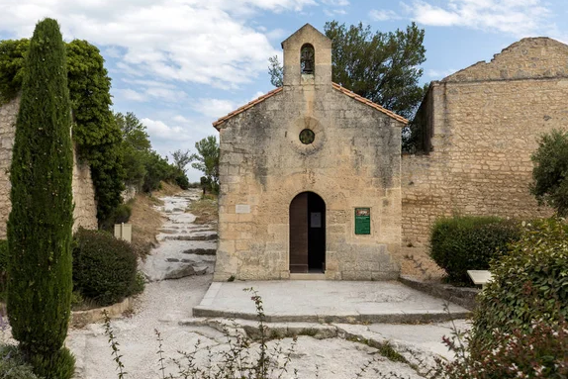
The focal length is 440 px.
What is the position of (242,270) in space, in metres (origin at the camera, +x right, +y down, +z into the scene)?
(-1.03, 2.04, 10.97)

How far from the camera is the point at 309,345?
6706mm

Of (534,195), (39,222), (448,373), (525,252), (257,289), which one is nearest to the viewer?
(448,373)

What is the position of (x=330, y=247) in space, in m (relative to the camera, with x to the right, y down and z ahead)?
(1.16, 1.48, 11.08)

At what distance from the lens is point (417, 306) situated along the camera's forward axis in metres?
8.47

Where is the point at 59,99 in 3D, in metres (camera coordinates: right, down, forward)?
(-2.68, -1.08, 5.20)

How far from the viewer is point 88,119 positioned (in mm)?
11570

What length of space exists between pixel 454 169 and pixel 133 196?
1497 cm

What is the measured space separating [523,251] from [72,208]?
4910 millimetres

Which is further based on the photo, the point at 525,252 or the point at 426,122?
the point at 426,122

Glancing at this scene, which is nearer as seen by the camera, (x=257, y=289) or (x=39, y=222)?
(x=39, y=222)

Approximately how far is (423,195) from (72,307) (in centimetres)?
1148

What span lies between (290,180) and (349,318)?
169 inches

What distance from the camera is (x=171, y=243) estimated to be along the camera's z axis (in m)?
15.6

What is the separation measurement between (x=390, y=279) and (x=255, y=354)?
18.9 ft

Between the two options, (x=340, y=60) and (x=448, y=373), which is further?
(x=340, y=60)

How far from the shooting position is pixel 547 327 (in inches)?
114

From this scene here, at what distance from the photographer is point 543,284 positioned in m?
3.59

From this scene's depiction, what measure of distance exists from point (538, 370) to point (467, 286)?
7.05 m

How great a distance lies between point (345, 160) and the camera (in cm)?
1111

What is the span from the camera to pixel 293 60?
37.4 ft

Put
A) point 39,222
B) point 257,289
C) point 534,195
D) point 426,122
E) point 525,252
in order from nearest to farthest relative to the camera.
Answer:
1. point 525,252
2. point 39,222
3. point 257,289
4. point 534,195
5. point 426,122

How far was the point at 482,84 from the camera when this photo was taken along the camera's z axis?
15217 mm
